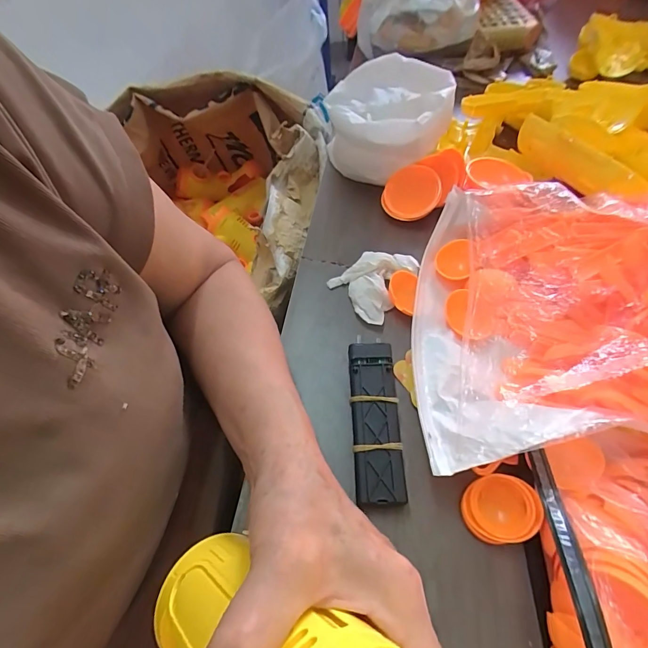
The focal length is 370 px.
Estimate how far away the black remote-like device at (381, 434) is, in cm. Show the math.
Opposite edges: (371, 343), (382, 507)
Actual size ≈ 11.4 cm
Apparent size = √((382 - 371)² + (507 - 343)²) = 164 px
Depth = focal length × actual size / apparent size = 370 × 11.4 / 164 = 25.7 cm
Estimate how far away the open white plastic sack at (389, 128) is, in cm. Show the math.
Opposite edges: (384, 55), (384, 185)
Actual size ≈ 14.0 cm
Apparent size = 185 - 55 = 130 px
Depth = focal length × actual size / apparent size = 370 × 14.0 / 130 = 39.8 cm
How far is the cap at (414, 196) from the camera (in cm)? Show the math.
Opposite edges: (382, 193), (441, 192)
Actual size ≈ 6.0 cm
Apparent size = √((441 - 382)² + (193 - 192)²) = 59 px
Depth = focal length × actual size / apparent size = 370 × 6.0 / 59 = 37.6 cm
